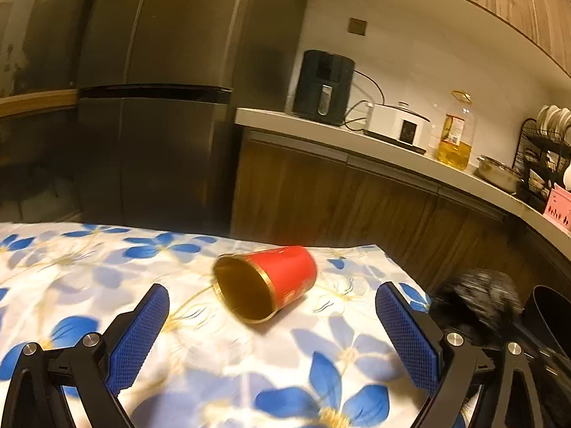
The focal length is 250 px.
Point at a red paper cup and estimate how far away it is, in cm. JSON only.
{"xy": [254, 299], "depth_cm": 22.3}
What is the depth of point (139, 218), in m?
0.795
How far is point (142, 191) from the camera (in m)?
0.747
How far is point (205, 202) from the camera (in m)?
0.698
